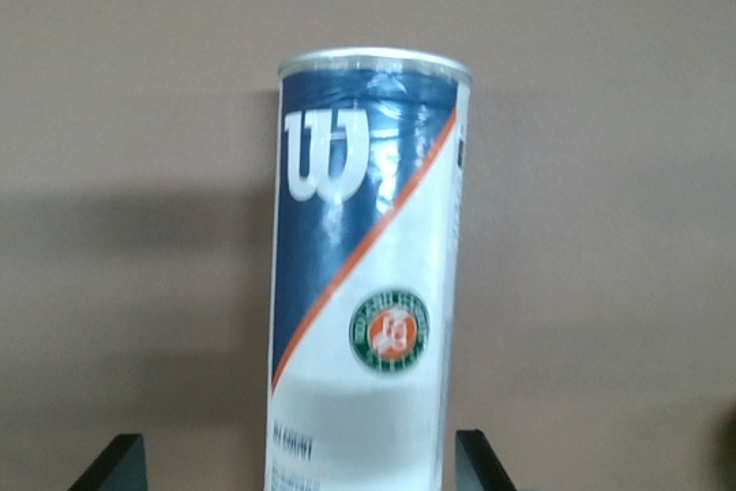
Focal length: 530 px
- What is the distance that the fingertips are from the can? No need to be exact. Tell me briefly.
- Approximately 2 inches.
